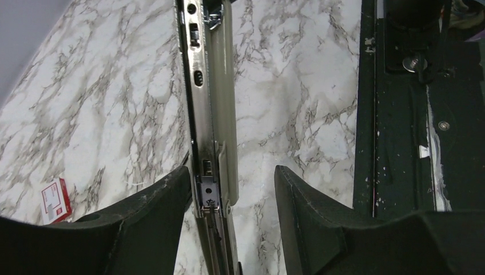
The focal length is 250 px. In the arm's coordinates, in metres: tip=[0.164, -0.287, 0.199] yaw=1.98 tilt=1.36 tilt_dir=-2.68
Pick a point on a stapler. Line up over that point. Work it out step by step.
Stapler: at (213, 103)
Where the gripper would land: (275, 221)
Error right in the image ≈ -0.007 m
Error up in the image ≈ 0.038 m
Image right, in the arm's axes = (cos(yaw), sin(yaw)) = (cos(1.98), sin(1.98)) = (-0.398, 0.917)
Image up, in the arm's axes = (-sin(yaw), cos(yaw)) = (-0.917, -0.398)
Move = error right × image right + error up × image up = -0.007 × (-0.398, 0.917) + 0.038 × (-0.917, -0.398) = (-0.032, -0.022) m
Target = tip + move = (0.164, -0.287) + (-0.032, -0.022) = (0.132, -0.309) m
Length of the move = √((-0.032)² + (-0.022)²) = 0.039 m
Lined up to begin with (within 0.02 m)? 0.039 ≥ 0.02, so no
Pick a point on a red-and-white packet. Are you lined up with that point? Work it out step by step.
Red-and-white packet: at (55, 199)
Where the gripper would land: (275, 221)
Error right in the image ≈ -0.341 m
Error up in the image ≈ 0.049 m
Image right, in the arm's axes = (cos(yaw), sin(yaw)) = (cos(1.98), sin(1.98)) = (-0.398, 0.917)
Image up, in the arm's axes = (-sin(yaw), cos(yaw)) = (-0.917, -0.398)
Move = error right × image right + error up × image up = -0.341 × (-0.398, 0.917) + 0.049 × (-0.917, -0.398) = (0.091, -0.332) m
Target = tip + move = (0.164, -0.287) + (0.091, -0.332) = (0.255, -0.619) m
Length of the move = √(0.091² + (-0.332)²) = 0.344 m
Lined up (within 0.02 m)? 0.344 ≥ 0.02, so no
